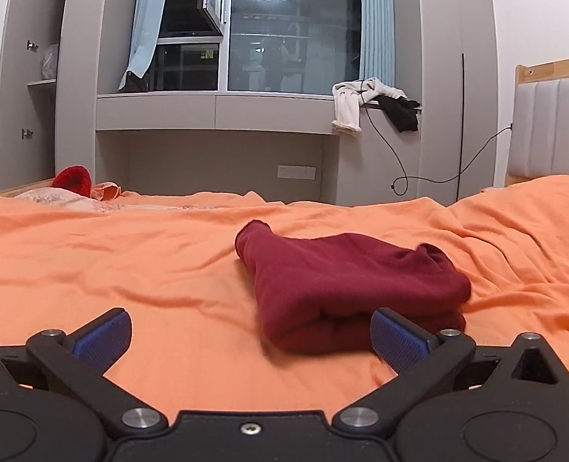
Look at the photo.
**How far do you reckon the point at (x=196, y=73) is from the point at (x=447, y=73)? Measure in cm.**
172.5

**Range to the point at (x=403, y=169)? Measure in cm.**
196.3

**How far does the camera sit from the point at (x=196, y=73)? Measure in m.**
2.479

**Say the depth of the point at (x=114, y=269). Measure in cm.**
44.2

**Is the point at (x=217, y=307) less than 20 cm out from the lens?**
No

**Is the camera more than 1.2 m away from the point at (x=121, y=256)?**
No

